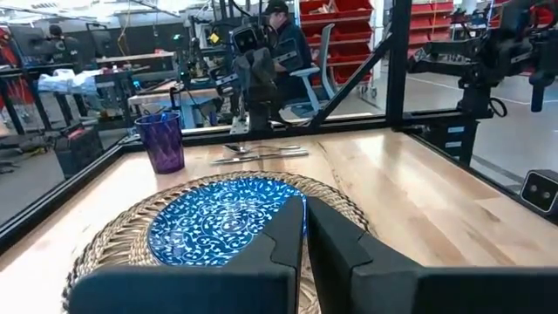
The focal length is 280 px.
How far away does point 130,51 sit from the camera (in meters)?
4.429

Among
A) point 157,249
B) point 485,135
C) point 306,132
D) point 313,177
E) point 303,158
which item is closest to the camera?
point 157,249

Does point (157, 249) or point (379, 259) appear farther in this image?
point (157, 249)

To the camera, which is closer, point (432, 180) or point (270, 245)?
point (270, 245)

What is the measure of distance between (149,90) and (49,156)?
7.944 ft

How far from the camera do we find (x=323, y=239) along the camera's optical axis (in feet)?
0.266

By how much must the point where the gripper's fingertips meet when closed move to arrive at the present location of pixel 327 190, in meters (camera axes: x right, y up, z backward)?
(0.069, -0.033, -0.371)

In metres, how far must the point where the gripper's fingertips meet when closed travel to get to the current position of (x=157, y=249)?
0.296

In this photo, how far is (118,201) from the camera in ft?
1.706

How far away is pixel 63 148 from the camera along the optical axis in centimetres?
285.5

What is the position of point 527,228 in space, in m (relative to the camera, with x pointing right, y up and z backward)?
(0.316, -0.088, -0.357)

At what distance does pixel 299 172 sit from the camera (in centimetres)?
57.4

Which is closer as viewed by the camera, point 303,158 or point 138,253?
point 138,253

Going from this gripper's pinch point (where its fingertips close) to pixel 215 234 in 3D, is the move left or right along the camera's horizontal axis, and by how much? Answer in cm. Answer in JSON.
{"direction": "left", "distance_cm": 9.7}

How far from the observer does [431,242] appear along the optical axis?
35.0 centimetres

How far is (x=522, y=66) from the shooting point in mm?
722

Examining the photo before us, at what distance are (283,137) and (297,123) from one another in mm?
70

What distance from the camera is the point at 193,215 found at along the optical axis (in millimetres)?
426

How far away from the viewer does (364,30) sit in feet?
13.662

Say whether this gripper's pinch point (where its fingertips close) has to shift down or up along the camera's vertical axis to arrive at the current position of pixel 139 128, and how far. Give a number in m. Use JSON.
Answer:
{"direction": "up", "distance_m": 0.085}

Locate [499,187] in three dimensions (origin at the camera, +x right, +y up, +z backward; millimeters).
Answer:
(358, -45, -457)

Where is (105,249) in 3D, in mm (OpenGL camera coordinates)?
(-240, -122, -382)

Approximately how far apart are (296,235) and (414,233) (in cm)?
35.1

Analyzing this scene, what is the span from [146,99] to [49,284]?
233.1 centimetres

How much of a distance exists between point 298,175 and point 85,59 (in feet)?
16.808

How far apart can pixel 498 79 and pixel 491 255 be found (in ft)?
2.216

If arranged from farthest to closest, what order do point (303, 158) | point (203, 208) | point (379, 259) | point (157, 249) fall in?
point (303, 158)
point (203, 208)
point (157, 249)
point (379, 259)
